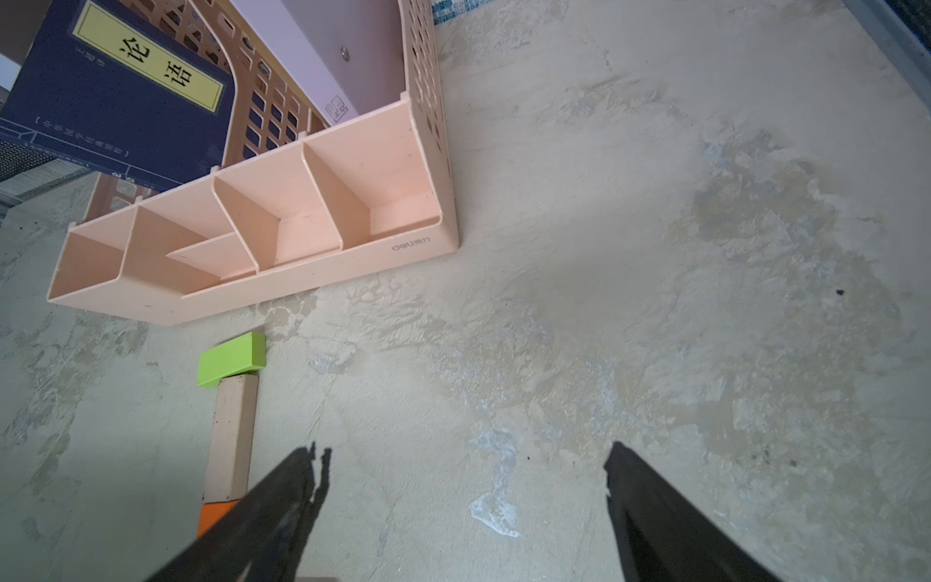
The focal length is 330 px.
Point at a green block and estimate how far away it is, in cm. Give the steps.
Location: (237, 356)
Edges: (198, 372), (265, 346)
Apparent span = sqrt((265 - 198)^2 + (372 - 346)^2) = 72 px
Physical span: about 6.7 cm
Depth = focal length * physical span / apparent span = 330 * 6.7 / 72 = 30.7 cm
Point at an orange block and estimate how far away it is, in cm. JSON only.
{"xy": [211, 510], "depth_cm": 25.3}
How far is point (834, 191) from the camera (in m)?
0.210
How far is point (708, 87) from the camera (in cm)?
25.8
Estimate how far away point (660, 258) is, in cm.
22.9
